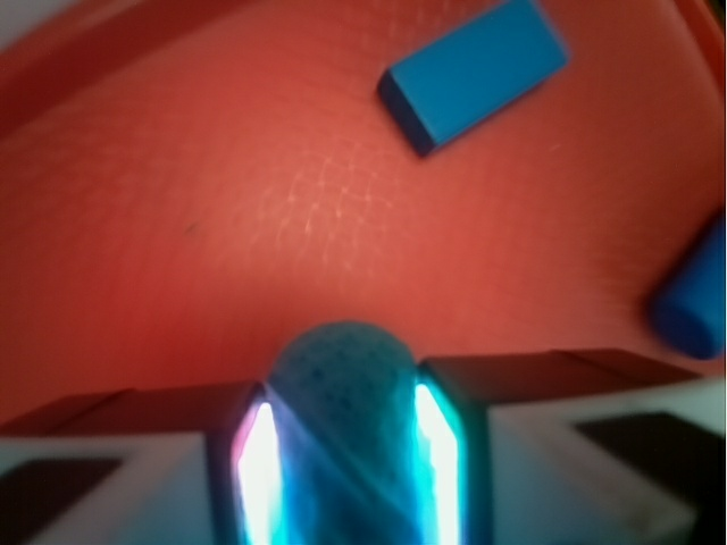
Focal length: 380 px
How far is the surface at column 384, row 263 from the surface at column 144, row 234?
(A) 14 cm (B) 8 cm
B
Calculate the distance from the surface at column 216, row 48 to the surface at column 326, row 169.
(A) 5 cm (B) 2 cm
A
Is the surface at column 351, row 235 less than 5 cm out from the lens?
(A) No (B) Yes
A
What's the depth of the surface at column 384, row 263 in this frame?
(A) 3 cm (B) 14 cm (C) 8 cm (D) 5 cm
B
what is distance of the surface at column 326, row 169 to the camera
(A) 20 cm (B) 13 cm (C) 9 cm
B
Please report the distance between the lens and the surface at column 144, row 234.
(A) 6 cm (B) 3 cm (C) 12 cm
C
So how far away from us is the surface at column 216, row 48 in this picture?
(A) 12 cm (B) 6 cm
A
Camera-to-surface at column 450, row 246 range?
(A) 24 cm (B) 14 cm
B
